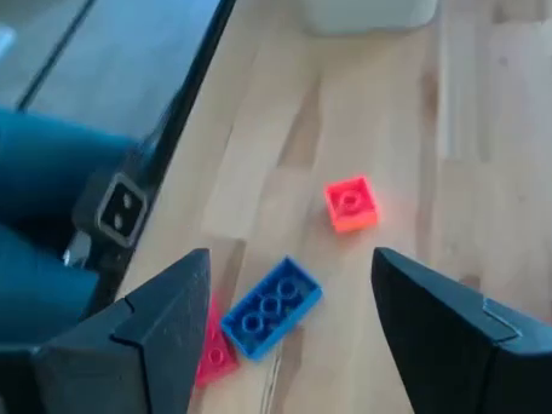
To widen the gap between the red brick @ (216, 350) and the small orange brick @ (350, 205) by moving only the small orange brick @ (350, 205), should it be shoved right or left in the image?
right

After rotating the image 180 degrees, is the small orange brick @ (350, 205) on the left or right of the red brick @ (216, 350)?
left

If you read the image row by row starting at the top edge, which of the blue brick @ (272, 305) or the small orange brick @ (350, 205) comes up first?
the small orange brick

